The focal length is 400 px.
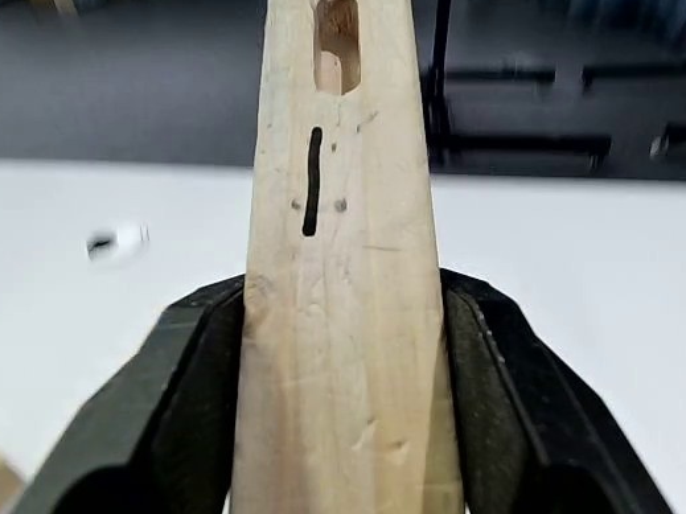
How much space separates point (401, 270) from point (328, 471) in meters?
0.040

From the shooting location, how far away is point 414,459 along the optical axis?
0.231 ft

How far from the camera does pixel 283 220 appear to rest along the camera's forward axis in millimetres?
89

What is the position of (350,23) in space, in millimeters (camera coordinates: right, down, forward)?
(2, -63, 110)

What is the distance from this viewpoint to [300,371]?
0.252 feet

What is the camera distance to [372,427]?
0.072 meters

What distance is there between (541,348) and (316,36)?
0.092 m

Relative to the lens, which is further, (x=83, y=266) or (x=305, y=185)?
(x=83, y=266)

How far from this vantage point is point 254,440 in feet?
0.242

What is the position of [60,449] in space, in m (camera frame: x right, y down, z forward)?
(-0.039, 0.026, 0.054)

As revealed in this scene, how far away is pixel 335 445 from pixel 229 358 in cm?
2.5

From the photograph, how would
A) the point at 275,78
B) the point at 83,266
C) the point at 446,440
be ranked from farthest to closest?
the point at 83,266 > the point at 275,78 > the point at 446,440

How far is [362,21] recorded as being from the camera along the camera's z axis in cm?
10.4

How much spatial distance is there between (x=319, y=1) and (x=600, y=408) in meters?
0.113

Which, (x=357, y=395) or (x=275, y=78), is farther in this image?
(x=275, y=78)

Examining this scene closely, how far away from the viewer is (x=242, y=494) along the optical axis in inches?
2.80

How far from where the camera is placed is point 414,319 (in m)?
0.079

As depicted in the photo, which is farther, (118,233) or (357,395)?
(118,233)

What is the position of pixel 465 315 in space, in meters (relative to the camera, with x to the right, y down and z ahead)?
(0.022, 0.010, 0.072)

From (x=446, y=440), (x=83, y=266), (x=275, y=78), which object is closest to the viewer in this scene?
(x=446, y=440)

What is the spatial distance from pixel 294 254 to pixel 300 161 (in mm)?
23

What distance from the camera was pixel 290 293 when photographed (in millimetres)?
83
